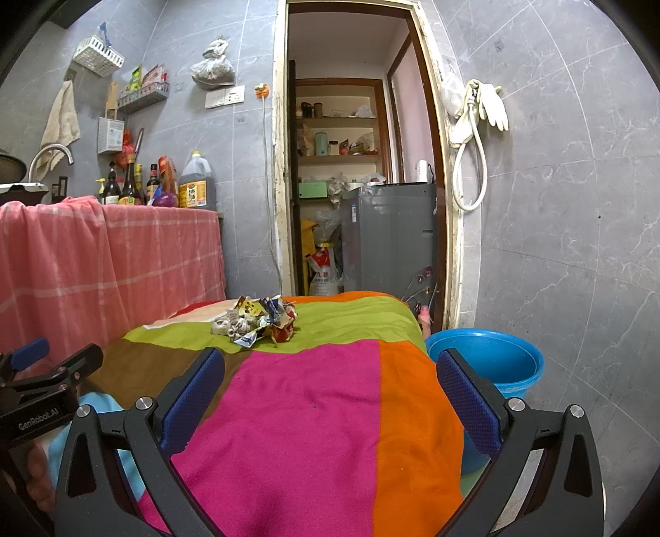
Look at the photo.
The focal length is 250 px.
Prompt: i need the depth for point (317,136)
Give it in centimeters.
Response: 202.6

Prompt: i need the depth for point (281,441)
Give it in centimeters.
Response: 17.9

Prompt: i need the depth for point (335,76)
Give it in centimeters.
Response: 181.9

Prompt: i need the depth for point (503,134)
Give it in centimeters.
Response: 65.9

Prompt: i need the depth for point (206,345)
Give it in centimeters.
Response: 33.2

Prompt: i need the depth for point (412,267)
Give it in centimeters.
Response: 135.3

